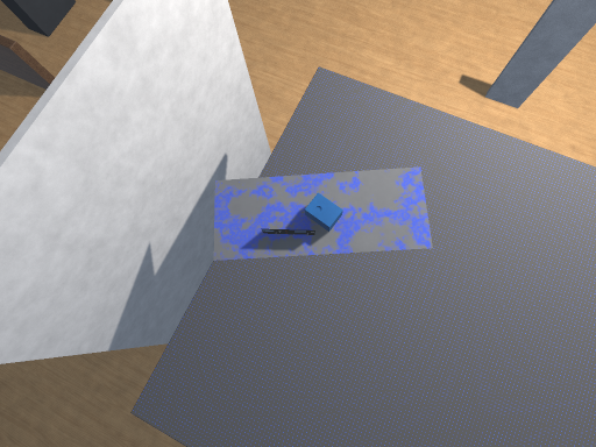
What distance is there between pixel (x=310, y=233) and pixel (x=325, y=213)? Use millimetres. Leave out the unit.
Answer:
67
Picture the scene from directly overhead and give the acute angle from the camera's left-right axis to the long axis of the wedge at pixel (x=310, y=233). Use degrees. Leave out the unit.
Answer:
3
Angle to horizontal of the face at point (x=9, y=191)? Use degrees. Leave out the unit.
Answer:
90
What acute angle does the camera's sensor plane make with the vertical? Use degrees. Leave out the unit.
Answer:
74
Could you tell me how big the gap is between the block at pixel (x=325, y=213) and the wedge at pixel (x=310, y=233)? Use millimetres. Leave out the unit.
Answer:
19
